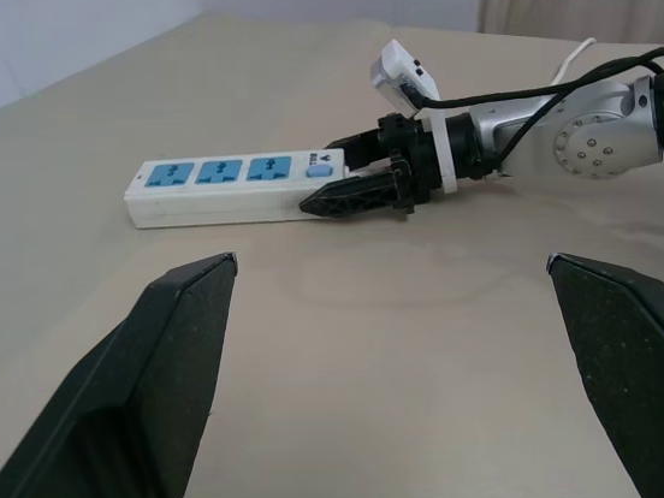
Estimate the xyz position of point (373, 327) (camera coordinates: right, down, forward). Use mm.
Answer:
(26, 49, 296)

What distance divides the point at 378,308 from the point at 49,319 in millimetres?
221

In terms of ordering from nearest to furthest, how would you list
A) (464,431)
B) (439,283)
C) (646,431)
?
(646,431) < (464,431) < (439,283)

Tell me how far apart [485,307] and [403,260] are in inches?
2.66

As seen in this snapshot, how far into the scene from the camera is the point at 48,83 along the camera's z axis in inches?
26.33

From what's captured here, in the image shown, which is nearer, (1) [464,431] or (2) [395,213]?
(1) [464,431]

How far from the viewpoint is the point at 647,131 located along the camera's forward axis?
0.28 meters

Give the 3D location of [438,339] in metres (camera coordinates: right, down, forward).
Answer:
(0.064, 0.055, 0.285)

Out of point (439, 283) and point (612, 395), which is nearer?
point (612, 395)

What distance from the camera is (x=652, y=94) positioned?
28.2 cm

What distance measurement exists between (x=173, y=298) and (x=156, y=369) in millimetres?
13

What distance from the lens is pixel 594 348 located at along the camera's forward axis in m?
0.08

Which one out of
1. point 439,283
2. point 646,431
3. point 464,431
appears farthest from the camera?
point 439,283

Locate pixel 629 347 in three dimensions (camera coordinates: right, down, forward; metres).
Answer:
(0.047, 0.016, 0.073)

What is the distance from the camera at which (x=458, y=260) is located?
0.34 m

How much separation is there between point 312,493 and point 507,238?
223mm

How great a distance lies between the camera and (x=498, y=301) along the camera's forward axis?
0.30 m

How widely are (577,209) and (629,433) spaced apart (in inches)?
13.05

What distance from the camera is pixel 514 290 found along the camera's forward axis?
0.31 meters

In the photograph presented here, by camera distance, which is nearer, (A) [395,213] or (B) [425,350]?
(B) [425,350]

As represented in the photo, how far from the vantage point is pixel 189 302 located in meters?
0.08

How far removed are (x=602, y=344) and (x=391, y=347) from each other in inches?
8.15

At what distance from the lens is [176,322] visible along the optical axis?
0.07 meters
